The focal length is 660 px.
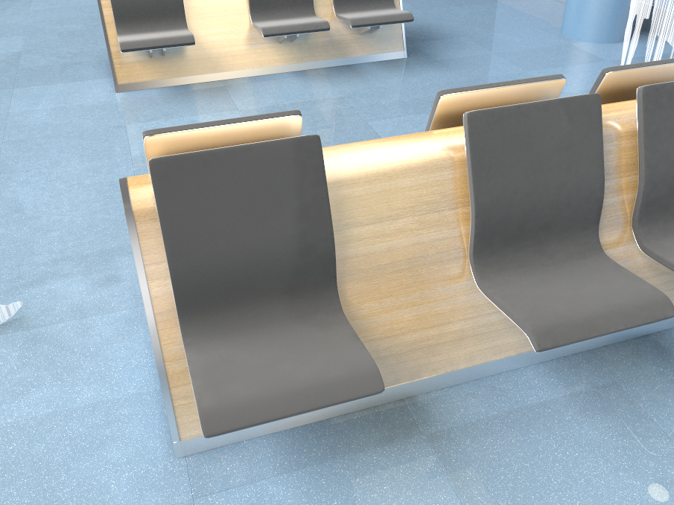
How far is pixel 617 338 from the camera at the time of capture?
2.48 metres

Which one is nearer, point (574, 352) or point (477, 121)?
point (477, 121)

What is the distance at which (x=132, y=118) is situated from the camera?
4355 millimetres

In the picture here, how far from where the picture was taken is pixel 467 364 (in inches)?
90.9

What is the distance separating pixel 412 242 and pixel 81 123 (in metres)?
2.99

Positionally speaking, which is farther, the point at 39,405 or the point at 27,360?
the point at 27,360

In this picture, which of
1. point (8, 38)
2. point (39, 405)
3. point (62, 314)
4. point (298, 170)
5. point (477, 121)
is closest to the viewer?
point (298, 170)

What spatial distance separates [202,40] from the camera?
486cm

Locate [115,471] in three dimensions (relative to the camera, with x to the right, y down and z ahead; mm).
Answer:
(-678, 673, 2020)

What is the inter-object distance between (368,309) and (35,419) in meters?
1.17

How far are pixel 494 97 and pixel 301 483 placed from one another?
4.66 feet

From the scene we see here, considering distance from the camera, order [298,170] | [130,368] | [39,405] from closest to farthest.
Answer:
[298,170], [39,405], [130,368]

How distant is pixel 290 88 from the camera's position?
4.78m

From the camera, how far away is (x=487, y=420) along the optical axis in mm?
2174

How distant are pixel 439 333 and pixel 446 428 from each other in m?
0.31

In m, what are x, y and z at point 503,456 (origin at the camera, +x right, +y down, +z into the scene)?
(0.52, 0.63, 2.05)

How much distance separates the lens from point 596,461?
2034 mm

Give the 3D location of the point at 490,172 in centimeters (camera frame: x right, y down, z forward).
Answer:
(49, -25, 210)

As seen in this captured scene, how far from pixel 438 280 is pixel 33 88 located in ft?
12.9

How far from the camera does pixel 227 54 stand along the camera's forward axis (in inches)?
194

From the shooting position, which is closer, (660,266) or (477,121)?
(477,121)

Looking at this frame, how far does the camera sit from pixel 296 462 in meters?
2.04

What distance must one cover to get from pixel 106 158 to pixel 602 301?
2.92m
